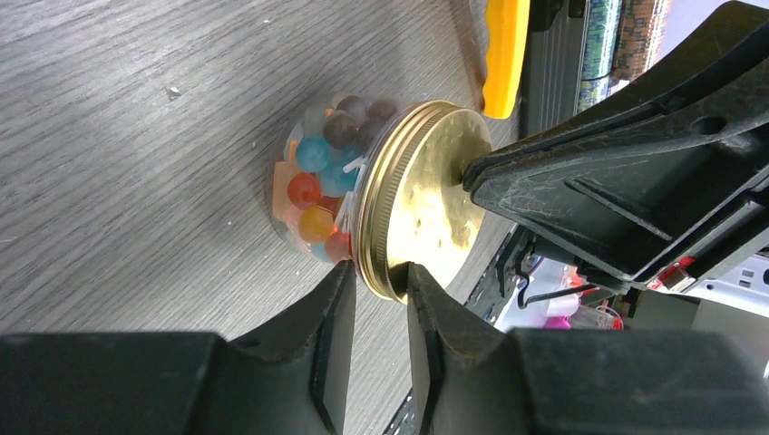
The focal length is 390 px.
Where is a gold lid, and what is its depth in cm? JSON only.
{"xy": [420, 219], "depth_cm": 14.1}
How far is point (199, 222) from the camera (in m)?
0.145
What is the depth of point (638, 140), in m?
0.132
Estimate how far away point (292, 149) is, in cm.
15.9
